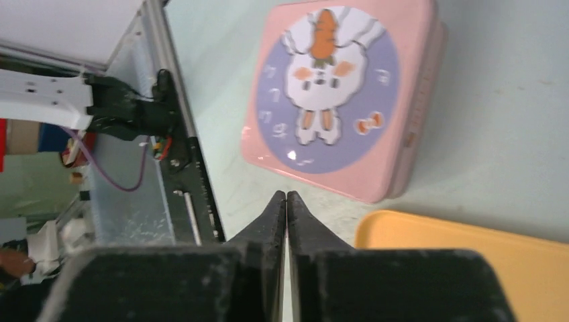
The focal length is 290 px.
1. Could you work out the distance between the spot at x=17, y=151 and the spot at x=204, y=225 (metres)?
Around 0.624 metres.
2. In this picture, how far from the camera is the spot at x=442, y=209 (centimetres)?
Approximately 26.5 centimetres.
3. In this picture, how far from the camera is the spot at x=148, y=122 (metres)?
It's roughly 0.497 metres from the lens.
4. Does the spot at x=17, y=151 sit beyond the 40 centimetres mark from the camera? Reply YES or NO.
YES.
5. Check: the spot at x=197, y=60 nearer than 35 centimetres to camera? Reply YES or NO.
NO.
